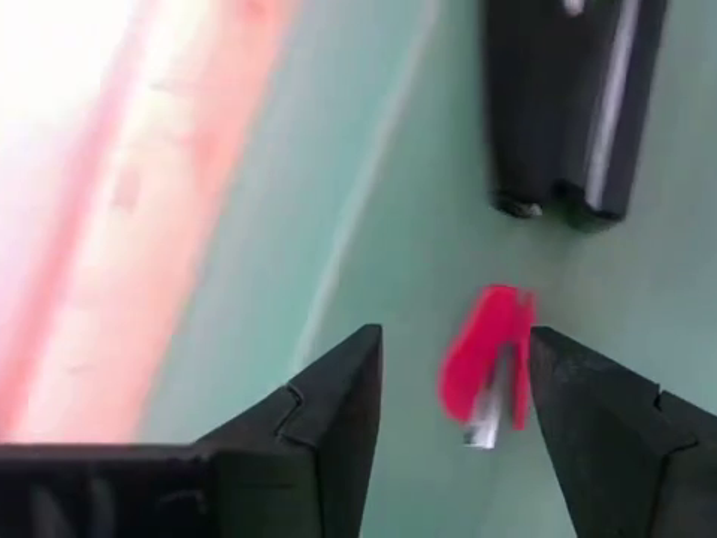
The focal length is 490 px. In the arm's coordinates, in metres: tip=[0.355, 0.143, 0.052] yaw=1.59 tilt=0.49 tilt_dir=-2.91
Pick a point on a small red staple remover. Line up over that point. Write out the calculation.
Small red staple remover: at (484, 363)
Spot straight below the gripper: (462, 352)
Gap right in the picture ≈ 0.007 m
Gap up in the picture ≈ -0.003 m
Picture right, in the arm's axes = (cos(yaw), sin(yaw)) = (cos(1.59), sin(1.59)) = (-0.019, 1.000)
Picture up, in the arm's axes = (-sin(yaw), cos(yaw)) = (-1.000, -0.019)
Move = gap right × picture right + gap up × picture up = 0.007 × (-0.019, 1.000) + (-0.003) × (-1.000, -0.019) = (0.003, 0.007) m
New position = tip + move = (0.355, 0.143) + (0.003, 0.007) = (0.358, 0.150) m
Length of the move = √(0.003² + 0.007²) = 0.008 m
Already lined up (within 0.02 m)? 0.008 < 0.02, so yes
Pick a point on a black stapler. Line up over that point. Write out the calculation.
Black stapler: at (572, 103)
Spot straight below the gripper: (462, 352)
Gap right in the picture ≈ 0.029 m
Gap up in the picture ≈ 0.063 m
Picture right, in the arm's axes = (cos(yaw), sin(yaw)) = (cos(1.59), sin(1.59)) = (-0.019, 1.000)
Picture up, in the arm's axes = (-sin(yaw), cos(yaw)) = (-1.000, -0.019)
Move = gap right × picture right + gap up × picture up = 0.029 × (-0.019, 1.000) + 0.063 × (-1.000, -0.019) = (-0.064, 0.028) m
New position = tip + move = (0.355, 0.143) + (-0.064, 0.028) = (0.291, 0.171) m
Length of the move = √((-0.064)² + 0.028²) = 0.070 m
Already lined up (within 0.02 m)? 0.070 ≥ 0.02, so no
